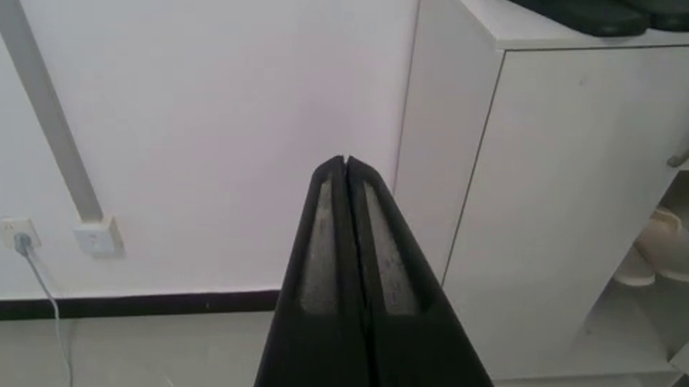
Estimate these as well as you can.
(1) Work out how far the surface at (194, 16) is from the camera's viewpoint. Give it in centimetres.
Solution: Estimated at 53.7cm.
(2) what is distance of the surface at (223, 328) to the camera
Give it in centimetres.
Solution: Approximately 85.5cm.
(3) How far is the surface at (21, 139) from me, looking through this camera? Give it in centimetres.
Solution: Depth: 60.1cm.
